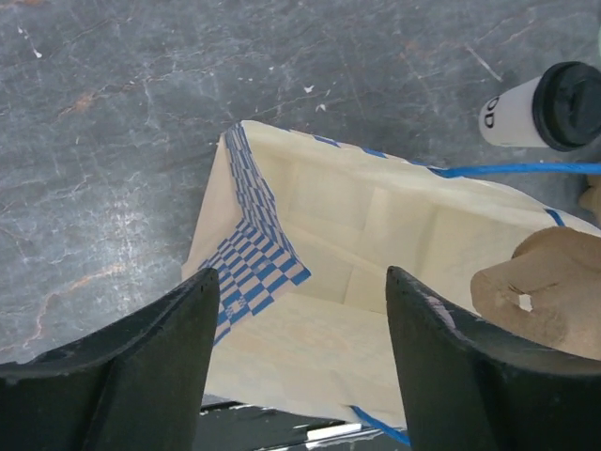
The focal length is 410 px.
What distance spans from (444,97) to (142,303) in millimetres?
425

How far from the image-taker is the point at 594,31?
539mm

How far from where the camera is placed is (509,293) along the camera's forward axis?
183 mm

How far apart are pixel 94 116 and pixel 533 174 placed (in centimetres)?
53.5

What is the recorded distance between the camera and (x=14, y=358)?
1.334ft

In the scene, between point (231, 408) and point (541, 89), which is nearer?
point (541, 89)

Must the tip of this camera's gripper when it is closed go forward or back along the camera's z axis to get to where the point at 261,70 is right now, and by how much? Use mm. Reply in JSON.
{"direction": "forward", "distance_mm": 289}

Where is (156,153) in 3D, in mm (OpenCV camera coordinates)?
(-149, -74, 420)

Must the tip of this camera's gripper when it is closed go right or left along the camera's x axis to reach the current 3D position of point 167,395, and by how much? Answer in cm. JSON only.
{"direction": "left", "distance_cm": 3.0}

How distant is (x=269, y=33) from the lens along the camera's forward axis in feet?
1.432

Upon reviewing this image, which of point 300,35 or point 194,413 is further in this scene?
point 300,35

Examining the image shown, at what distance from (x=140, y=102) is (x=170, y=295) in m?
0.354

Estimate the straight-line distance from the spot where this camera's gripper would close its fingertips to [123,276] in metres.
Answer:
0.333

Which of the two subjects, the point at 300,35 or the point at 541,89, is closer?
the point at 541,89

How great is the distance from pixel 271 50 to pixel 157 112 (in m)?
0.139

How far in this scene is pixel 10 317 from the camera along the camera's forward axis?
0.402 m

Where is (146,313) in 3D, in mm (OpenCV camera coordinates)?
(-38, 22, 100)

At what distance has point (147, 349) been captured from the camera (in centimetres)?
8.1

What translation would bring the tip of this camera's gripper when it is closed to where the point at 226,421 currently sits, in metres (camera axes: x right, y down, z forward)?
(-0.085, 0.206, 0.315)

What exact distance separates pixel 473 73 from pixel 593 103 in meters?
0.142

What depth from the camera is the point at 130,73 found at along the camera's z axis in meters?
0.407

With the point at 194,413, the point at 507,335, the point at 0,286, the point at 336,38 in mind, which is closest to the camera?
the point at 507,335

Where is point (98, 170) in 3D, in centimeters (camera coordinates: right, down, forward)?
(-20.3, -5.5, 40.9)

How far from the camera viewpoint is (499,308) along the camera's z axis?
0.183 metres

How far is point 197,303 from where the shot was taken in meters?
0.117

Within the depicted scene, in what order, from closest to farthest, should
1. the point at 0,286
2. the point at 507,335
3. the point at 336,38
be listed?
the point at 507,335 → the point at 0,286 → the point at 336,38

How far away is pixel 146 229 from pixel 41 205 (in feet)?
0.327
